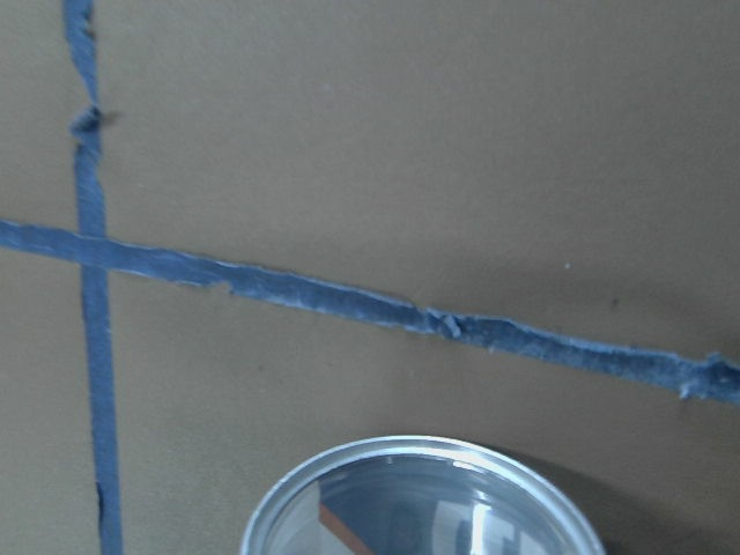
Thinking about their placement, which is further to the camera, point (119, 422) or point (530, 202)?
point (119, 422)

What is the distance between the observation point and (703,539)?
13.8cm

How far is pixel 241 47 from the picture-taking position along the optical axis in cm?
13.5

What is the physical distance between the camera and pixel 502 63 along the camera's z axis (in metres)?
0.120

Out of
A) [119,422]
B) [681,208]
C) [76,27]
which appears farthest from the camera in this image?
[119,422]

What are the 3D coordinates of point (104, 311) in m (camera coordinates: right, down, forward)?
(-0.084, 0.010, 0.170)

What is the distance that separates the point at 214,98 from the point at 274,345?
7.0 centimetres

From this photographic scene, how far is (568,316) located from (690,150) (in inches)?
1.77

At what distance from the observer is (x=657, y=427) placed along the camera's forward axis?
13.3 cm

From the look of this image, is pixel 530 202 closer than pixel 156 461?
Yes

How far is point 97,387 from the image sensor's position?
0.591 ft

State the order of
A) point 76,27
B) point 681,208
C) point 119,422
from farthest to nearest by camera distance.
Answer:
point 119,422 > point 76,27 > point 681,208

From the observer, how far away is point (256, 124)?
140mm

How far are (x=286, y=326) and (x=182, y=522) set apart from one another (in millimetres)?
88

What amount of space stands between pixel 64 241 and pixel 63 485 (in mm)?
95

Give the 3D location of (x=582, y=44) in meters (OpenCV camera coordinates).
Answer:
(0.045, -0.051, 0.115)

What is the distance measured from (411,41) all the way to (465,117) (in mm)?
21

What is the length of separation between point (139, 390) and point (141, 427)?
0.014 m

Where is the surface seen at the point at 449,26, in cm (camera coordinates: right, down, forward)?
(1.8, -5.7, 12.1)

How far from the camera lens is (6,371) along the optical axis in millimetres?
190

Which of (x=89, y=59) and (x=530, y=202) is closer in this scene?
(x=530, y=202)

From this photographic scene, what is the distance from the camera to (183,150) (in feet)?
0.484

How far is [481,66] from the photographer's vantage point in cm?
12.2
